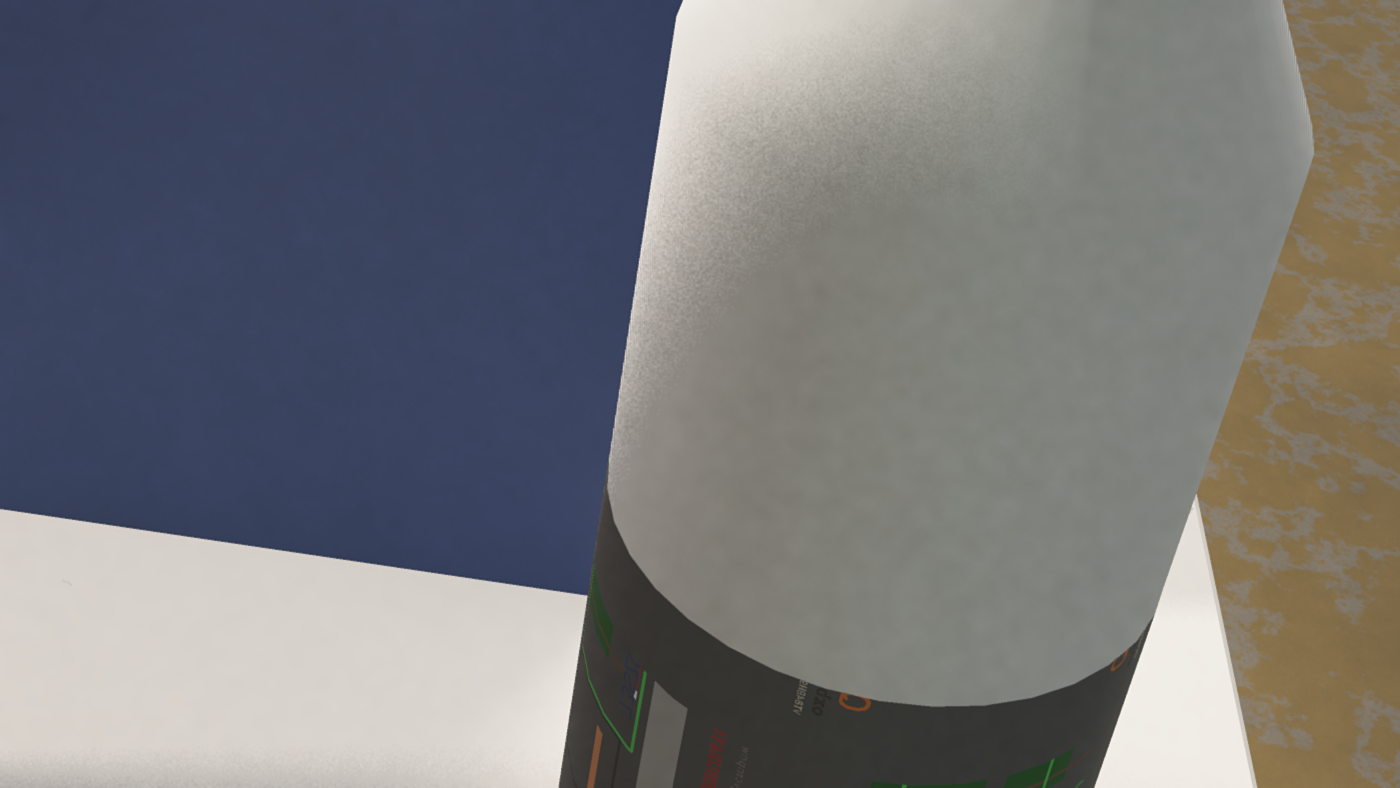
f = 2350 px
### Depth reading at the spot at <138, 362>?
53.7 cm.

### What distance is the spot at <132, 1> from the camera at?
48.2 cm.

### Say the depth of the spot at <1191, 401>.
31.4 cm.

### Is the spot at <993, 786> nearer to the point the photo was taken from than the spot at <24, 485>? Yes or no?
Yes.

